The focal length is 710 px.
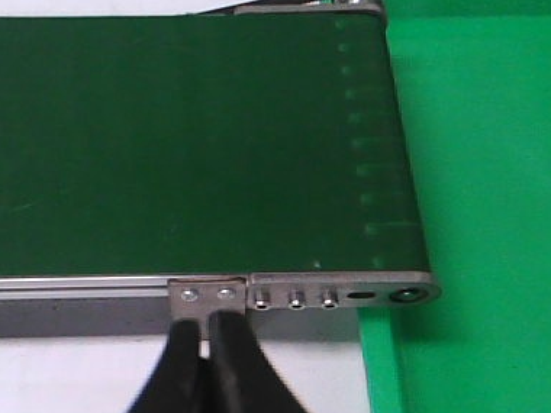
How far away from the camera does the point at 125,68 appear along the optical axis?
35.1 cm

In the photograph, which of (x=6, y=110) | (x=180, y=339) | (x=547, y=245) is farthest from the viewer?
(x=547, y=245)

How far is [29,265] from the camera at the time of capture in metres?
0.29

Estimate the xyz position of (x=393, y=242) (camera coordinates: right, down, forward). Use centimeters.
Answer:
(5.0, 1.5, 31.2)

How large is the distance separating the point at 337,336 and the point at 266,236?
0.267 ft

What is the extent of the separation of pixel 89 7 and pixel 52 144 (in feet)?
0.56

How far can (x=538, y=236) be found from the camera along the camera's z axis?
1.301ft

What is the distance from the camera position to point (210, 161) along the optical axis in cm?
32.8

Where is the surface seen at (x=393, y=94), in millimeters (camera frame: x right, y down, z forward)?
(57, -55, 355)

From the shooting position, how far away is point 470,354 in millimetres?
362

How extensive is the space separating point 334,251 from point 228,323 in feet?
0.66

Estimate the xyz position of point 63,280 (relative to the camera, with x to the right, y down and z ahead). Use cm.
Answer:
(-8.9, 3.1, 29.3)

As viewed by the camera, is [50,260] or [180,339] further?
[50,260]

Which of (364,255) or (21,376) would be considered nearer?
(364,255)

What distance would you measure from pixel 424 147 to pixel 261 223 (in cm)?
14.7

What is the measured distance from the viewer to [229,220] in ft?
1.03

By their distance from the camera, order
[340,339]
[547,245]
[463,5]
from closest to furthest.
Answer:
1. [340,339]
2. [547,245]
3. [463,5]

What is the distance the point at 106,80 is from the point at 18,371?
0.490 ft

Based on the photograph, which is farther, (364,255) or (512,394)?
(512,394)

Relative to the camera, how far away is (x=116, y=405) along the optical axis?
0.34 meters

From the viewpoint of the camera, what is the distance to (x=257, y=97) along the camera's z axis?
0.35 meters

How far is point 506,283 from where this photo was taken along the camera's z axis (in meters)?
0.38

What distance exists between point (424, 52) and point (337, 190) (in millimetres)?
171
